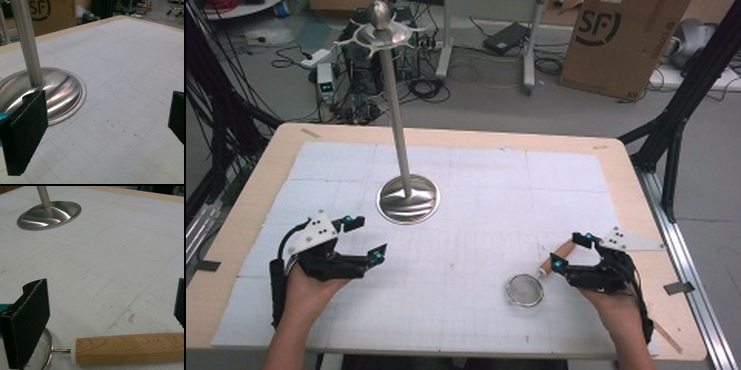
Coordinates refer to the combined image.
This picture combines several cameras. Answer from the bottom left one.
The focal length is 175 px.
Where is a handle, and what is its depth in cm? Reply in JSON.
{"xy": [133, 349], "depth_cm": 13.4}
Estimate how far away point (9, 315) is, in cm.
6.4
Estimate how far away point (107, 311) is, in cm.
18.6
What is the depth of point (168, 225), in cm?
29.5
